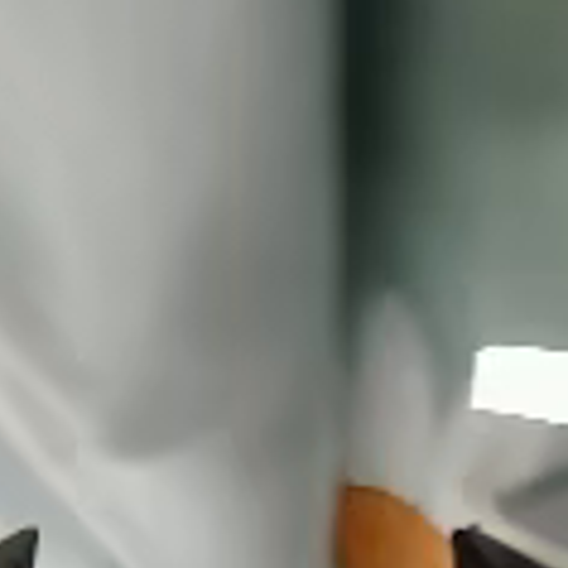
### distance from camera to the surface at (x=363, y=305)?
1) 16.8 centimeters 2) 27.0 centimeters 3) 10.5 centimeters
1) 16.8 centimeters

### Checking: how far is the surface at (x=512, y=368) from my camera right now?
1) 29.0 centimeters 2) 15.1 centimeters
2) 15.1 centimeters

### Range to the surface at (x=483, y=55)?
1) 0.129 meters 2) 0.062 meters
1) 0.129 meters

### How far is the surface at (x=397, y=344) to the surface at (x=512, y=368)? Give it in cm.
2.1 centimeters

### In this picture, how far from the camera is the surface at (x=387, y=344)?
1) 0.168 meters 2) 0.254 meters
1) 0.168 meters

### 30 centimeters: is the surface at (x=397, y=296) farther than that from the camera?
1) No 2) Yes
1) No

